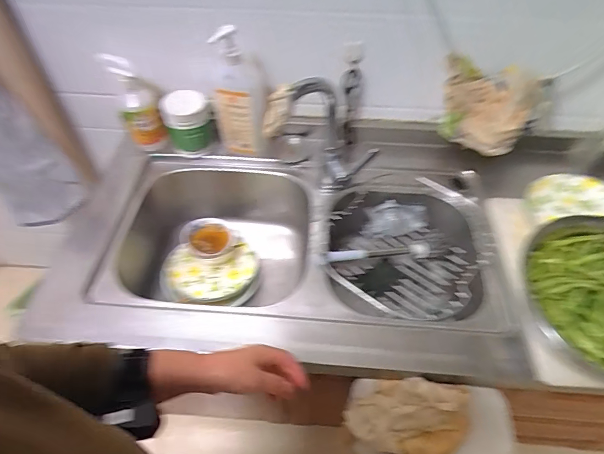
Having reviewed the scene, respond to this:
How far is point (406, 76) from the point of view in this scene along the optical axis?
80.7 centimetres

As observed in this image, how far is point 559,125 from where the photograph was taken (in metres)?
0.820

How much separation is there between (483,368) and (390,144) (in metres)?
0.529

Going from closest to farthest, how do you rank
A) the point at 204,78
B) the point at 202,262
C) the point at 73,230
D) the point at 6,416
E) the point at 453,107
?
the point at 6,416
the point at 453,107
the point at 204,78
the point at 202,262
the point at 73,230

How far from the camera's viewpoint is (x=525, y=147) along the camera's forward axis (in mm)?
880

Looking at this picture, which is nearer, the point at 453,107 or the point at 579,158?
the point at 453,107

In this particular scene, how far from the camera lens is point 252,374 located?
43.8 cm

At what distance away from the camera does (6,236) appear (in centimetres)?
139.6

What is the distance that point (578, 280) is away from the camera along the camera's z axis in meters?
0.594

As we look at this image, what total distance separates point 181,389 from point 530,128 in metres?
0.813

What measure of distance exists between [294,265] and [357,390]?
0.387 m

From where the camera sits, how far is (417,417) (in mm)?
592

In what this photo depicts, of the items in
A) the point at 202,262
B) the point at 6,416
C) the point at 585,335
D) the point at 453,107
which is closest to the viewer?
the point at 6,416

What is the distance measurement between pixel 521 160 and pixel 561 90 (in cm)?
17.9

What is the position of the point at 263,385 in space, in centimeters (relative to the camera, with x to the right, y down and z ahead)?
(-4.4, 18.2, 44.3)

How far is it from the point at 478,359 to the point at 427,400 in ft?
0.337

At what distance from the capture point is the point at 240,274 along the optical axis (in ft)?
2.995

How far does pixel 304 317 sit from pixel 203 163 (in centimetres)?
45.3

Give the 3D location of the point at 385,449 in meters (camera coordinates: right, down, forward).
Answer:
(0.126, 0.335, 0.578)

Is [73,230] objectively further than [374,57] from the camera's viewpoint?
Yes

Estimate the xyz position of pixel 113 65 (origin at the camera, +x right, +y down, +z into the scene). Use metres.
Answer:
(-0.391, -0.333, 0.794)

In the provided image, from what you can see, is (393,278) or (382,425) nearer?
(382,425)

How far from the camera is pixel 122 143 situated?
1.033m
